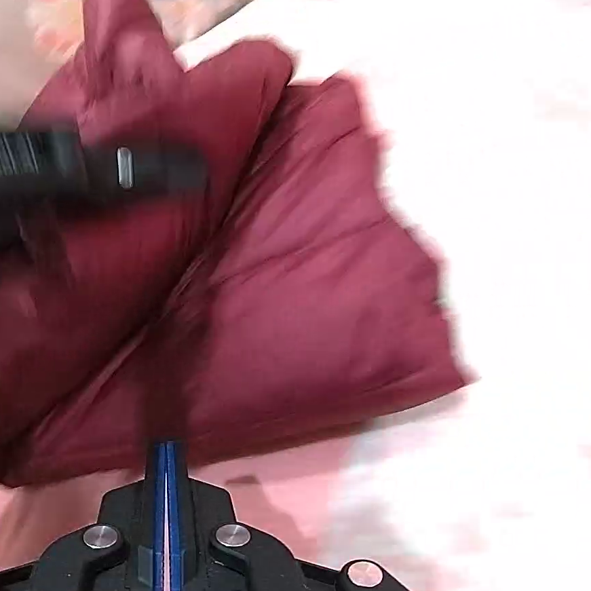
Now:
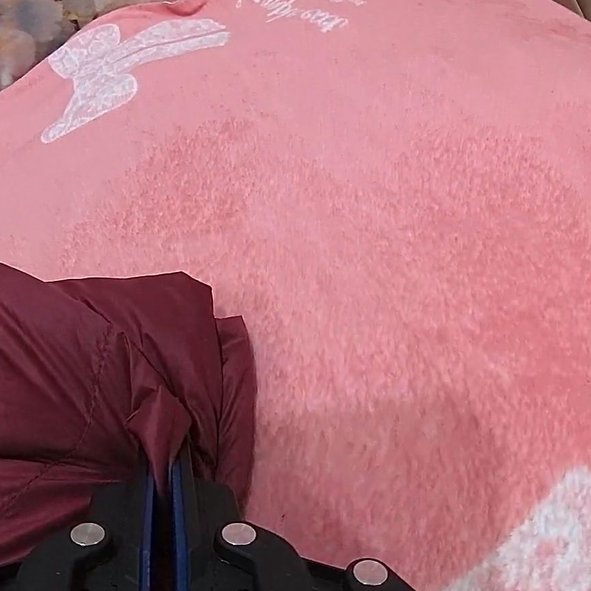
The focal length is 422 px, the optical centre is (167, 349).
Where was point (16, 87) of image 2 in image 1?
[201, 40]
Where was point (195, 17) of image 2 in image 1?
out of view
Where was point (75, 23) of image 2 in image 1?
out of view
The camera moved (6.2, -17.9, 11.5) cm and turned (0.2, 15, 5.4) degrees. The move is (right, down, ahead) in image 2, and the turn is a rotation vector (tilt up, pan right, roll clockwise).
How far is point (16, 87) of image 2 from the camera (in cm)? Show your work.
Same point in image 1: (201, 40)
Lens distortion: too large to triangulate
Depth ≈ 47.7 cm
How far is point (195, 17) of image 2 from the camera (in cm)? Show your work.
Same point in image 1: out of view, so can't triangulate
Depth ≈ 41.6 cm
